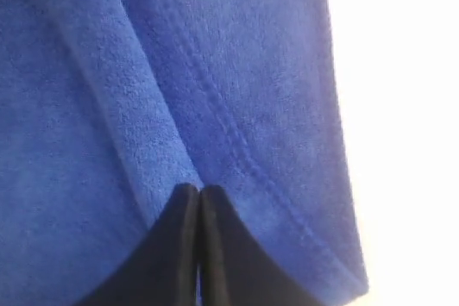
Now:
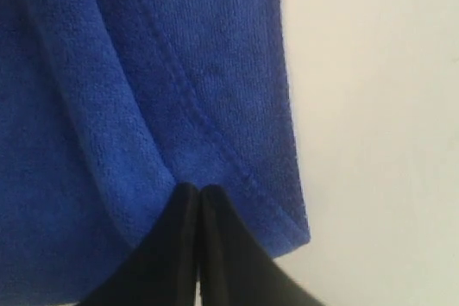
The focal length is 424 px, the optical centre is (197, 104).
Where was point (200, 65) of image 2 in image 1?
[253, 113]
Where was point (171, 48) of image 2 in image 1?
[224, 99]
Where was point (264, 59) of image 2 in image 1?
[318, 104]
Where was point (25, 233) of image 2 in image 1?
[93, 283]
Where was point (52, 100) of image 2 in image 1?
[112, 154]
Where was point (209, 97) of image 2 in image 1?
[264, 145]
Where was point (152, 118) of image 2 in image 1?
[208, 169]
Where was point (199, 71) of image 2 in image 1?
[253, 120]
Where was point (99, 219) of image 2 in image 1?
hidden
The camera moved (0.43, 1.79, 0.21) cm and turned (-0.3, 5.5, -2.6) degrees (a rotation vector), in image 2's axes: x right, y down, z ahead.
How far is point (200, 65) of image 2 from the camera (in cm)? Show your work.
Same point in image 1: (253, 113)
Lens distortion: small
Corrected for the turn = (253, 113) rotated by (0.3, -5.5, 2.6) degrees = (212, 112)
Disparity in y = 112 - 65 = 47 px
Pixels from centre = 112 - 104 = 8 px
Depth = (focal length * move down - pixels from centre * move ahead) / disparity = (424 * 1.79 - 8 * 0.21) / 47 = (758.96 - 1.68) / 47 = 757.28 / 47 = 16.1 cm
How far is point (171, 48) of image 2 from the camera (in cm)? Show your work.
Same point in image 1: (224, 99)
Lens distortion: small
Corrected for the turn = (224, 99) rotated by (0.3, -5.5, 2.6) degrees = (184, 97)
Disparity in y = 97 - 48 = 49 px
Pixels from centre = 97 - 104 = -7 px
Depth = (focal length * move down - pixels from centre * move ahead) / disparity = (424 * 1.79 - (-7) * 0.21) / 49 = (758.96 - (-1.47)) / 49 = 760.43 / 49 = 15.5 cm
